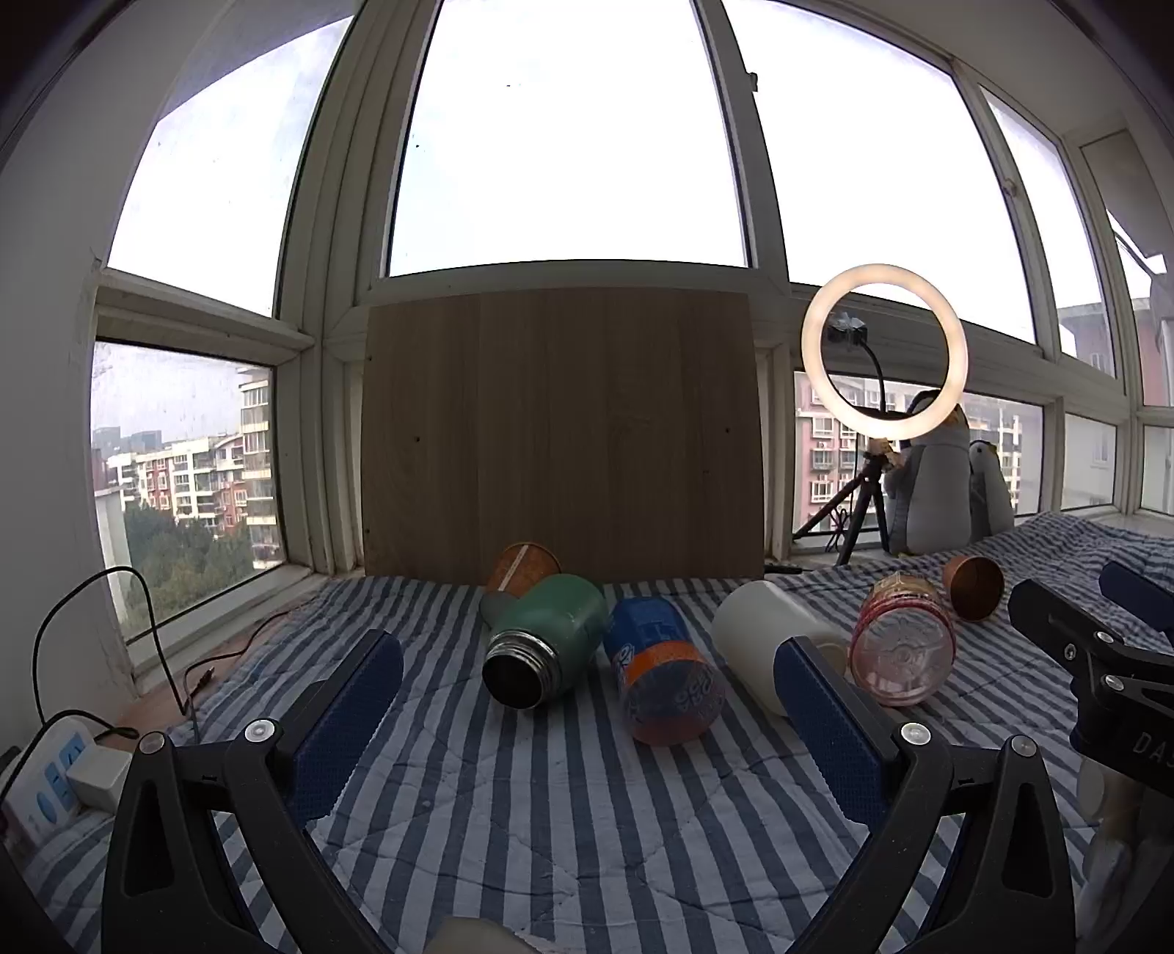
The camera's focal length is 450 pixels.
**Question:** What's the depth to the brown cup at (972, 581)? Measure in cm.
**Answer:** roughly 35.0cm

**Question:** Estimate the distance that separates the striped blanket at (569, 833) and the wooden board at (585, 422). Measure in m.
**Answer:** roughly 0.466m

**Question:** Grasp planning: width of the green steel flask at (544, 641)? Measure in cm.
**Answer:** roughly 7.0cm

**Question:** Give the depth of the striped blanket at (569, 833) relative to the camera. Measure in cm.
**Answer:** roughly 17.8cm

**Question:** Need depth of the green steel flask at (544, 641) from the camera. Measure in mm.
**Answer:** roughly 294mm

